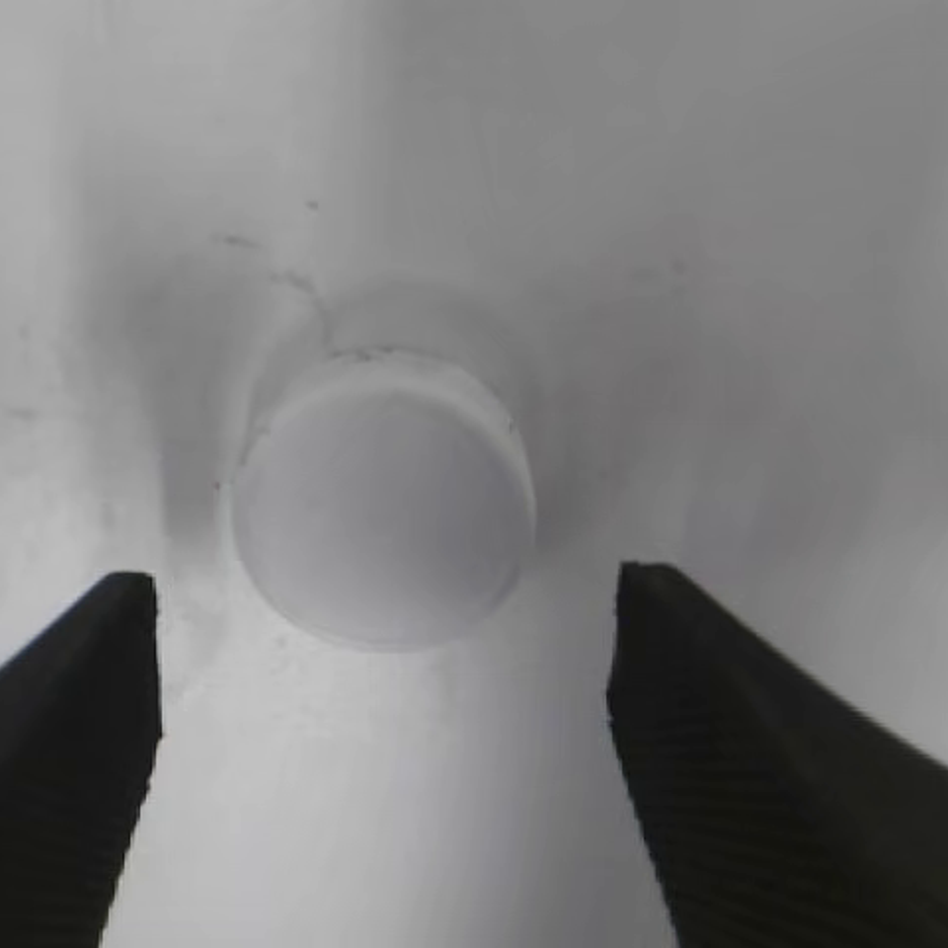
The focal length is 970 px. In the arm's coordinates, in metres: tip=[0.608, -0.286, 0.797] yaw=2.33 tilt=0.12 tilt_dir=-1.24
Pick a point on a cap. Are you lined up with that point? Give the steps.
Cap: pixel (384, 510)
Going straight down, the gripper lands at: (390, 624)
Offset right in the image ≈ -0.001 m
Offset up in the image ≈ 0.015 m
Image right, in the arm's axes = (cos(yaw), sin(yaw)) = (cos(2.33), sin(2.33)) = (-0.688, 0.725)
Image up, in the arm's axes = (-sin(yaw), cos(yaw)) = (-0.725, -0.688)
Move = offset right × image right + offset up × image up = -0.001 × (-0.688, 0.725) + 0.015 × (-0.725, -0.688) = (-0.010, -0.011) m
New position = tip + move = (0.608, -0.286) + (-0.010, -0.011) = (0.598, -0.297) m
Length of the move = √((-0.010)² + (-0.011)²) = 0.015 m
Lined up (within 0.02 m)? 0.015 < 0.02, so yes
